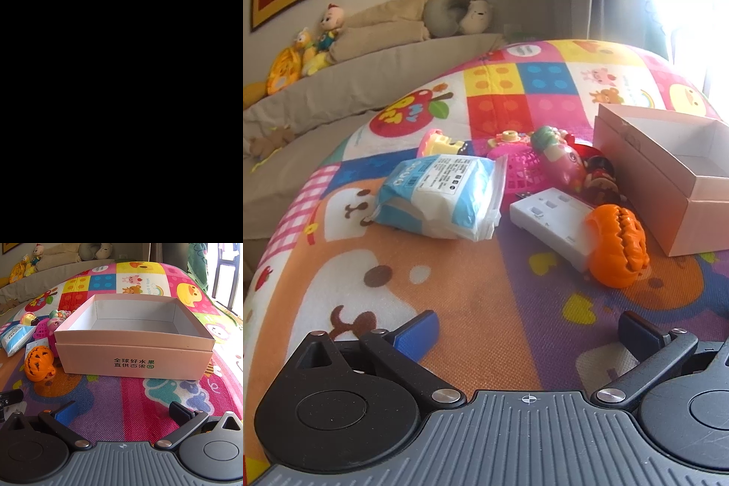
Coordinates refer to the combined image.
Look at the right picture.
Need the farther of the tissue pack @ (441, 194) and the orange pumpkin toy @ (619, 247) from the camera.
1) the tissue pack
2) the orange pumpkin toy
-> 1) the tissue pack
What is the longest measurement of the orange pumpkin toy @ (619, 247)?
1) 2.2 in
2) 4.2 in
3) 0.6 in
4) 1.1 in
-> 1) 2.2 in
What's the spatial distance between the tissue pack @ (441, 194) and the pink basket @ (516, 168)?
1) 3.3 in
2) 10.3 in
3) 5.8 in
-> 1) 3.3 in
